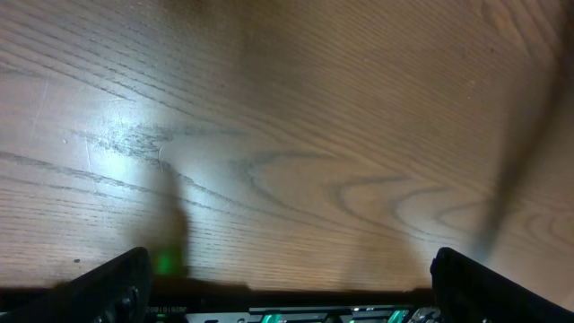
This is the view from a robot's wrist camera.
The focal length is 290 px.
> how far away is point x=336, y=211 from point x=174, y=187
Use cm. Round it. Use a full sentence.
Measured in 3D, the distance from point x=174, y=187 to point x=336, y=211 is 18 centimetres.
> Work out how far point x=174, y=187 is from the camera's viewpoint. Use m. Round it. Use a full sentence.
The camera is separated from point x=174, y=187 by 0.26 metres.
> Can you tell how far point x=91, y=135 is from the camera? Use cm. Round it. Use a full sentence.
The distance from the camera to point x=91, y=135 is 22 centimetres.
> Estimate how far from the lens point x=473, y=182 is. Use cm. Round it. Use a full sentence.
Relative to the camera, point x=473, y=182 sits at a depth of 41 centimetres.
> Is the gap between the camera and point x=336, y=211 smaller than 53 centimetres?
Yes.
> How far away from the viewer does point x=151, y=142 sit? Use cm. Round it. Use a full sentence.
From the lens, point x=151, y=142 is about 24 centimetres away.
